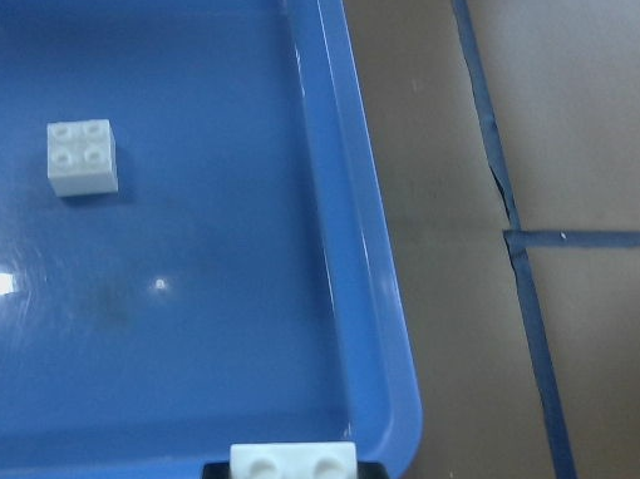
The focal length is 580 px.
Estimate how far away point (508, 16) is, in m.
0.373
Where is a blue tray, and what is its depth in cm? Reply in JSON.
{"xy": [55, 356], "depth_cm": 27.5}
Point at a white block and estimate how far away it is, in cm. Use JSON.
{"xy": [80, 147], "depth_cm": 29.6}
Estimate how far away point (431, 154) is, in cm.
33.0
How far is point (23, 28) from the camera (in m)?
0.349
